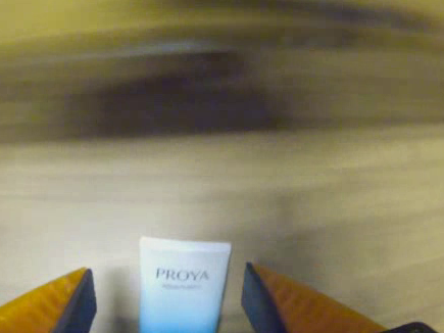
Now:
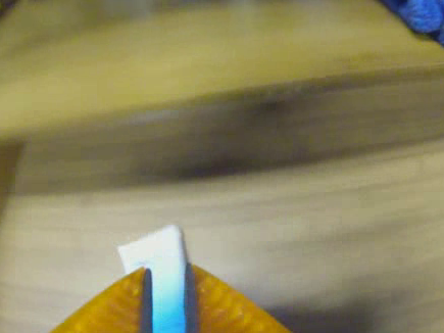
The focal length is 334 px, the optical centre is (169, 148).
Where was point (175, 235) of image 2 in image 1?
[116, 211]
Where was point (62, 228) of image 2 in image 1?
out of view
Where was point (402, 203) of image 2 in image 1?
[387, 192]
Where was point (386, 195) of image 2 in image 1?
[370, 180]
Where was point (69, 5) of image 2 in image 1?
out of view
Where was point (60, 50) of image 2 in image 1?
out of view
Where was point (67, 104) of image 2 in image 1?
out of view
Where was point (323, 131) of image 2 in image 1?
[304, 92]
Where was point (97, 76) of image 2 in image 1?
out of view
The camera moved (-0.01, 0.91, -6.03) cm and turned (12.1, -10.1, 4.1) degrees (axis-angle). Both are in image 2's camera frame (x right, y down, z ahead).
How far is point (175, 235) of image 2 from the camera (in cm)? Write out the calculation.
In image 1: (116, 211)
Lens distortion: too large to triangulate
Depth ≈ 23.2 cm
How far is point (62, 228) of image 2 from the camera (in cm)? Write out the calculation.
In image 1: out of view, so can't triangulate
Depth ≈ 26.5 cm
